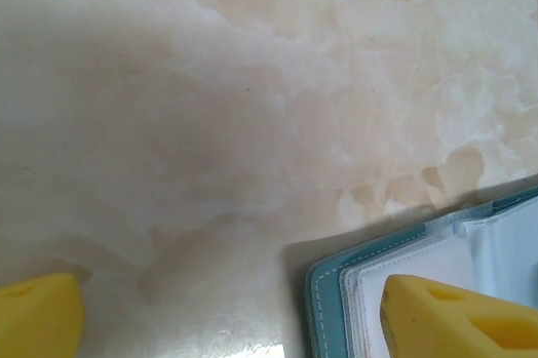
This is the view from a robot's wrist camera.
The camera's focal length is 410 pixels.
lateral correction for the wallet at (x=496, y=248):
Right
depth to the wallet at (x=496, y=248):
15.6 centimetres
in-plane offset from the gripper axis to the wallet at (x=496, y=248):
Right 10.4 centimetres, then down 3.3 centimetres
